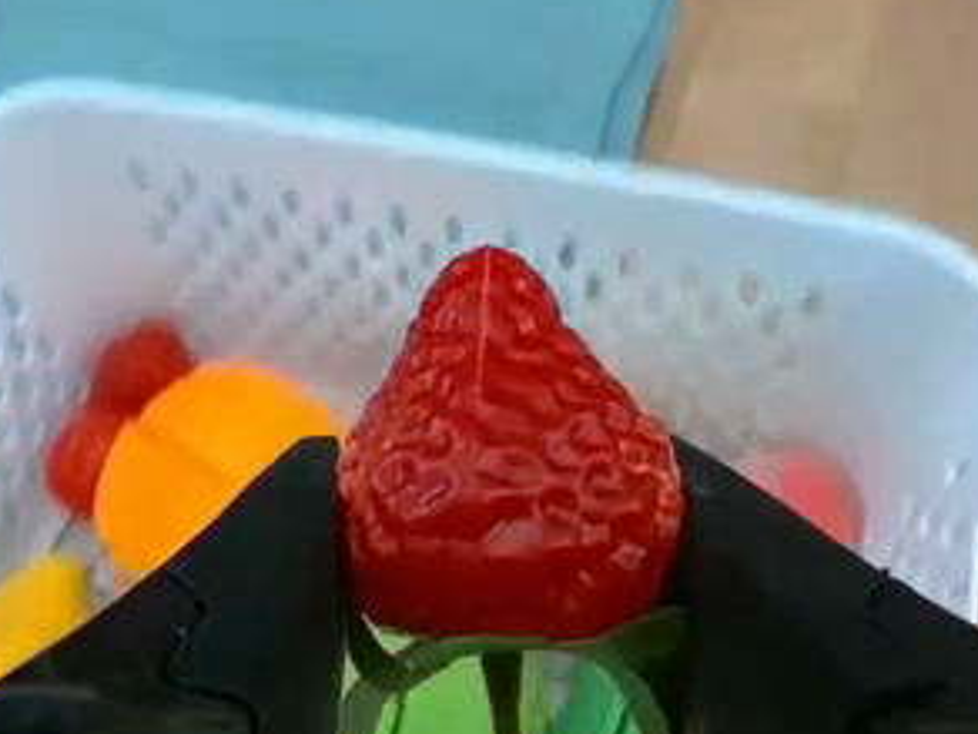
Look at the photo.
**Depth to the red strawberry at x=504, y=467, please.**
Depth: 3.3 inches.

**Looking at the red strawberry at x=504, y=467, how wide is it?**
Somewhere near 1.1 inches.

